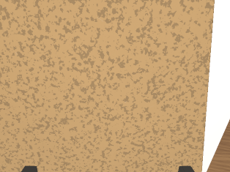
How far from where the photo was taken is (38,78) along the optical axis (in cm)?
15.6

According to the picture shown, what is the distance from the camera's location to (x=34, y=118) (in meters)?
0.167

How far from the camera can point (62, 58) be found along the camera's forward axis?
0.498 feet

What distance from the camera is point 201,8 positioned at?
14.4cm

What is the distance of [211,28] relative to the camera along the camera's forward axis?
0.486 ft

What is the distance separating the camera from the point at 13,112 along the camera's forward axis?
165 millimetres

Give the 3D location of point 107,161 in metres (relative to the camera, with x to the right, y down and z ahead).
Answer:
(-0.008, 0.079, 0.184)

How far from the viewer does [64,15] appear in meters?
0.142

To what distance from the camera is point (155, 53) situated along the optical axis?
0.152 meters

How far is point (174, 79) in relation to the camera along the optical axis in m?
0.159
